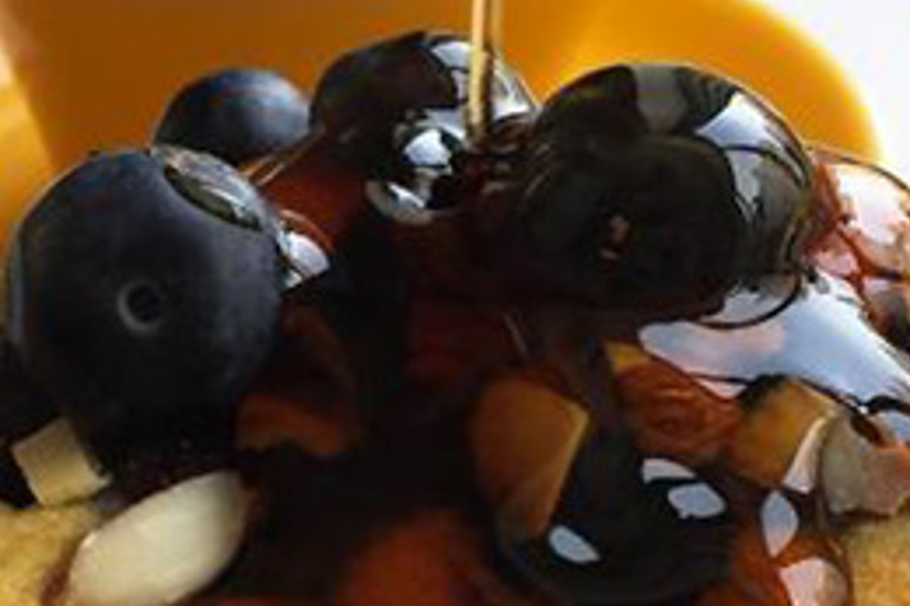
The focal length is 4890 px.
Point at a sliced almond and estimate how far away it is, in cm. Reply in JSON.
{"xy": [159, 551], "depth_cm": 31.7}
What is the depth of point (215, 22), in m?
0.487
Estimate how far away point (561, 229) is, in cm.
31.6
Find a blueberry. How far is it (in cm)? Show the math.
Location: (145, 295)
Edges: (110, 467), (176, 148)
Size in the image = sqrt((176 - 110)^2 + (467 - 148)^2) = 326 px
True size: about 2.1 cm
Depth = focal length * true size / size in the image = 4890 * 2.1 / 326 = 31.5 cm
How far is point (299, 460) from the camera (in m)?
0.319
